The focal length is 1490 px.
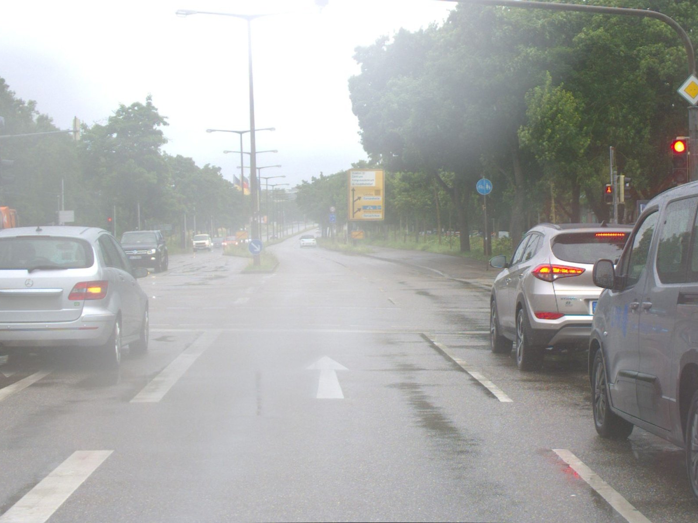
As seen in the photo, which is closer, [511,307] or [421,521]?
[421,521]

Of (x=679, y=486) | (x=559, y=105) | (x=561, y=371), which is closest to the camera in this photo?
(x=679, y=486)

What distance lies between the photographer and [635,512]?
7.37 m

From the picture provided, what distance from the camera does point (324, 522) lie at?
7810 mm

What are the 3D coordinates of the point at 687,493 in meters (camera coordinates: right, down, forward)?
(1.63, 1.11, 7.20)

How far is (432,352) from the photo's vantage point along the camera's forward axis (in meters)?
19.0

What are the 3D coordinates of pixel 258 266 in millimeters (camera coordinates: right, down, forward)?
(-3402, 184, 56070)

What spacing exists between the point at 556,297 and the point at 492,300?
681 mm

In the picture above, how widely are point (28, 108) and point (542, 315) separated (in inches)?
450

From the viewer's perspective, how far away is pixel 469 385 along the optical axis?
14407 millimetres

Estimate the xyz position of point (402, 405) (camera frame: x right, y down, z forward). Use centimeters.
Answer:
(46, 123, 1288)

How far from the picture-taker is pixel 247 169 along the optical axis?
190 ft

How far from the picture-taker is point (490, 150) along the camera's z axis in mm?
73841

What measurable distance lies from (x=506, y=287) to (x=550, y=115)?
40672mm

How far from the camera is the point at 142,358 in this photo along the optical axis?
53.2ft

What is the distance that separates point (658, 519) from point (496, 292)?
8.70m

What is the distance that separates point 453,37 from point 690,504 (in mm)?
66665

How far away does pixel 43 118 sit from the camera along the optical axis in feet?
79.7

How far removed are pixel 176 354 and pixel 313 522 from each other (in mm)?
10954

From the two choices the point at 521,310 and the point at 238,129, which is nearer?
the point at 521,310

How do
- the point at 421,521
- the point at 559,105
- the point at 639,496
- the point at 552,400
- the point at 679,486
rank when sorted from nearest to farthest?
the point at 679,486
the point at 421,521
the point at 639,496
the point at 552,400
the point at 559,105

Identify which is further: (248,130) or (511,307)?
(248,130)

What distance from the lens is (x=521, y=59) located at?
6169 cm
